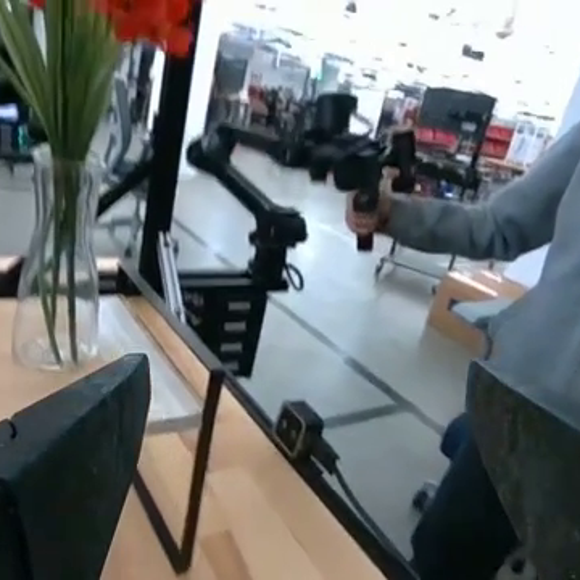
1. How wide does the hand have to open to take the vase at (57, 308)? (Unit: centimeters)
about 4.5 centimeters
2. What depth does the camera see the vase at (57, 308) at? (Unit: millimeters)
about 355 millimeters
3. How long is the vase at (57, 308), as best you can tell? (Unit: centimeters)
about 14.3 centimeters
